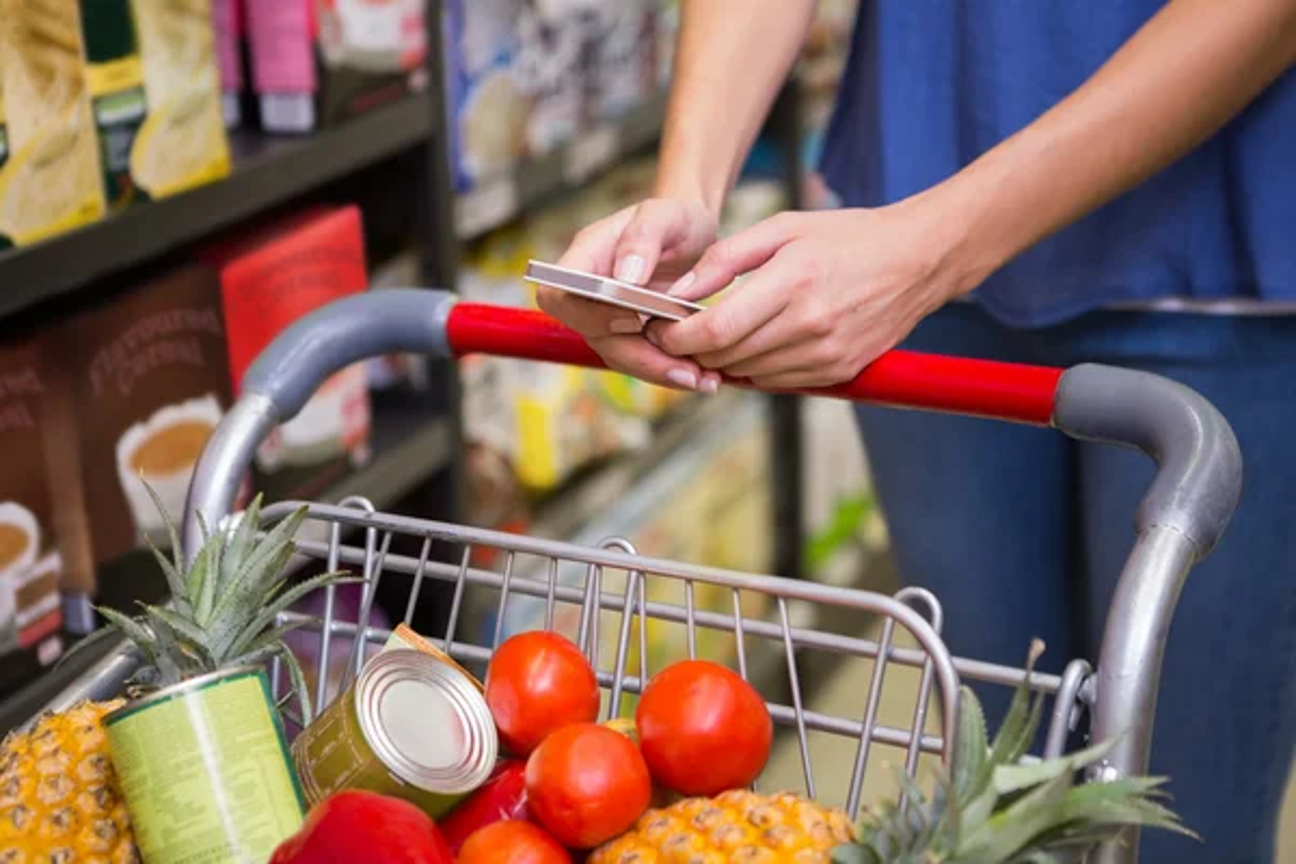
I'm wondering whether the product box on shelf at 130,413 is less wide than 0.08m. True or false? False.
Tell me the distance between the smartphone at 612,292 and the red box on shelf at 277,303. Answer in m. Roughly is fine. 0.7m.
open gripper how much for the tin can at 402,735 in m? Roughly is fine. 0.1m.
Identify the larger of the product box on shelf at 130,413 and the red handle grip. The red handle grip.
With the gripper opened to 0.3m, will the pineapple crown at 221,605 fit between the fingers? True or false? True.
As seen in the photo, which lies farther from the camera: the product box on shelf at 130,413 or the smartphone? The product box on shelf.
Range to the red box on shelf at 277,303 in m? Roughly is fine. 1.9m.
